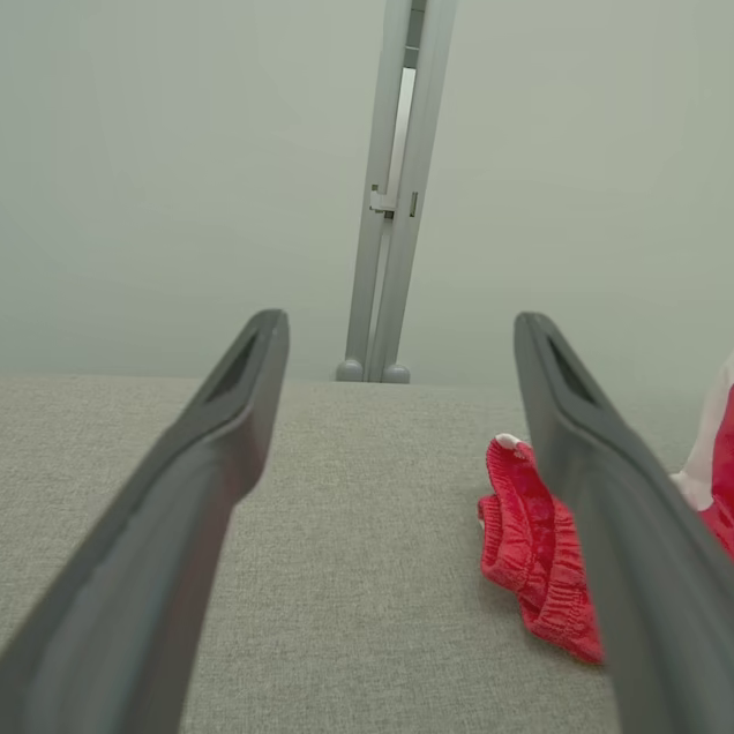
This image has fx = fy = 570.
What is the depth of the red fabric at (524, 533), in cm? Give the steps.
Physical size ≈ 10.7 cm
Edge pixels: (506, 447), (548, 640)
Apparent size = √((548 − 506)² + (640 − 447)²) = 198 px
Distance = focal length × physical size ÷ apparent size = 570 × 10.7 ÷ 198 = 30.8 cm
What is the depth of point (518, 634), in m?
0.280
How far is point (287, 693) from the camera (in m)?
0.238
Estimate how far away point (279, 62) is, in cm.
69.5
